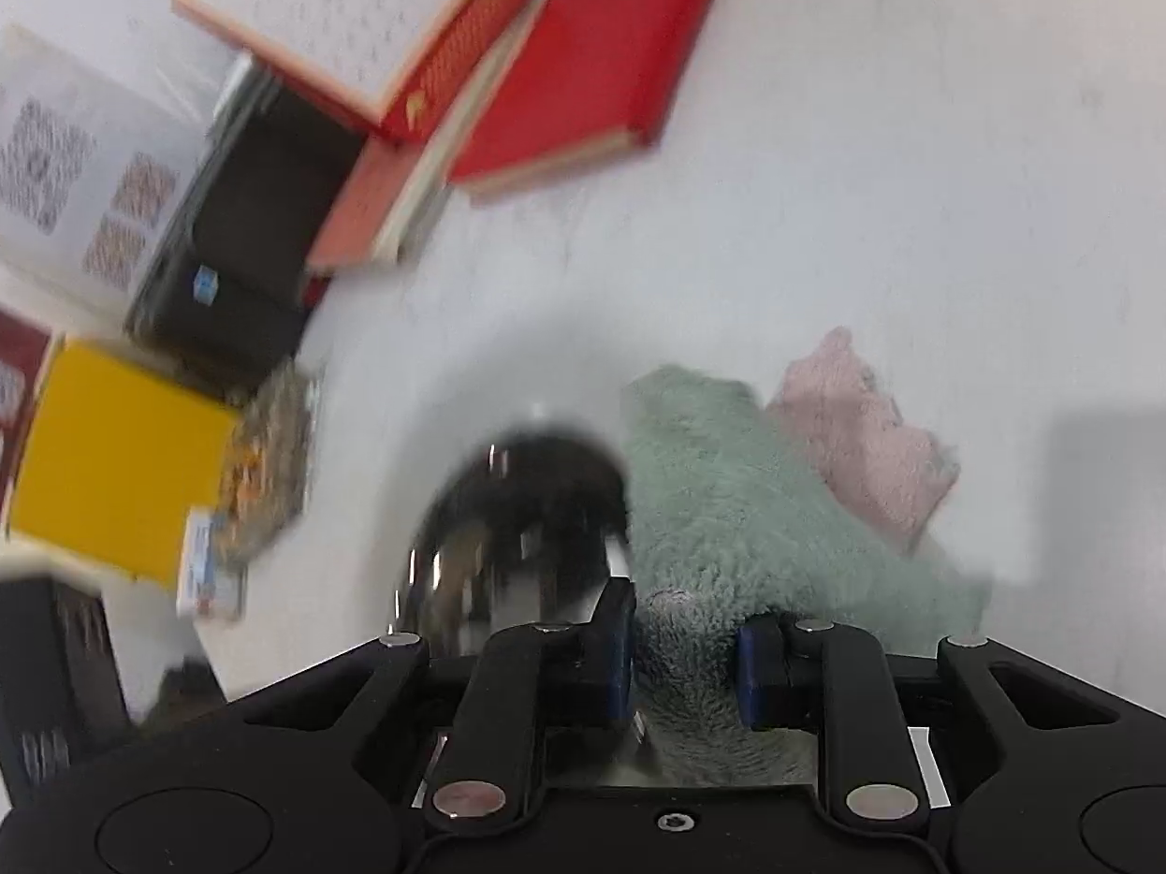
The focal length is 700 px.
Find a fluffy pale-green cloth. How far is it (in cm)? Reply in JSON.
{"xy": [737, 531], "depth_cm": 12.4}
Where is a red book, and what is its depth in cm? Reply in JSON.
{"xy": [592, 83], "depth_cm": 37.0}
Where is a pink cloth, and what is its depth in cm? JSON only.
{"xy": [883, 467], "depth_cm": 20.3}
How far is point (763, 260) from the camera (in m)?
0.268
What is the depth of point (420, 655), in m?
0.085
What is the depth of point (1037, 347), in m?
0.187
